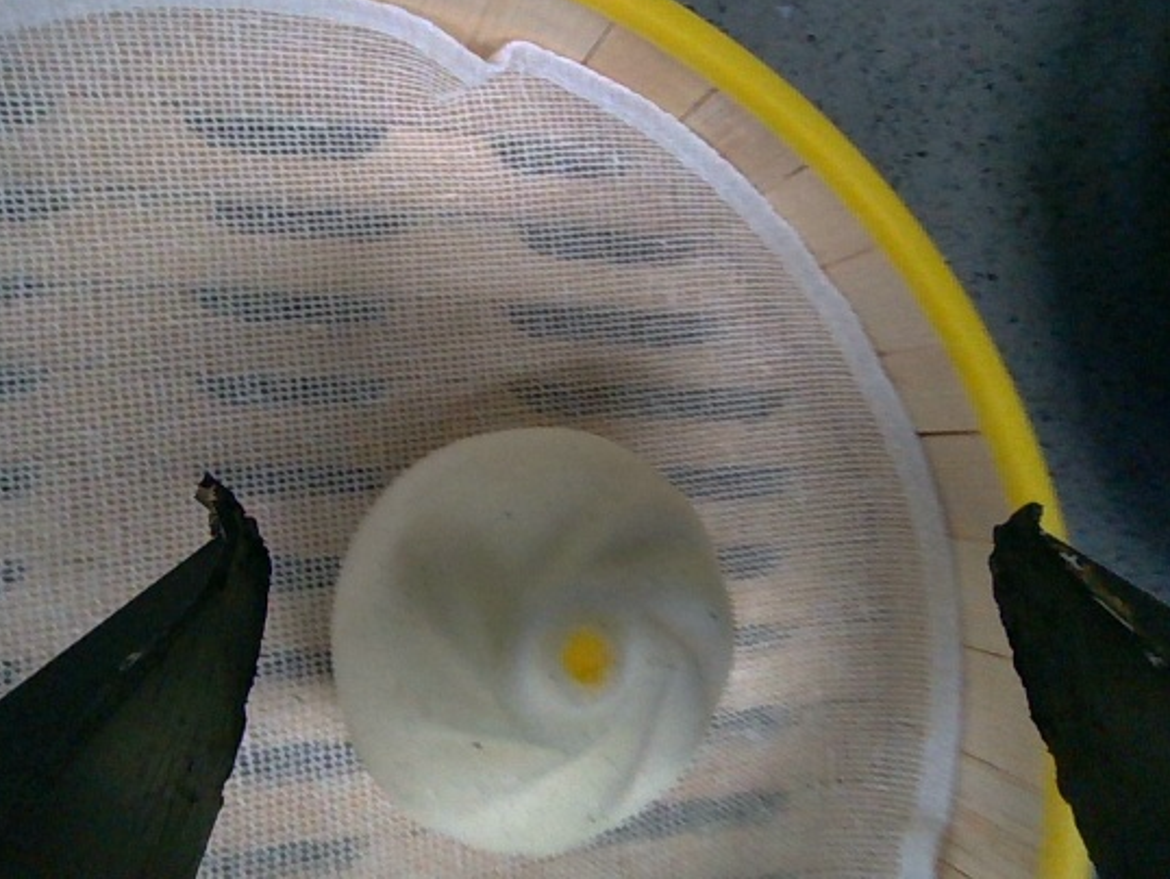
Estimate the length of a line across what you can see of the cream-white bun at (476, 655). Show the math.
Actual size ≈ 5.2 cm
Edge pixels: (338, 694), (724, 587)
Apparent size = √((724 - 338)² + (694 - 587)²) = 401 px
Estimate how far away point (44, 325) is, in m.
0.122
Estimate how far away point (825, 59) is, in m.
0.195
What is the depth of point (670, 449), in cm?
14.7
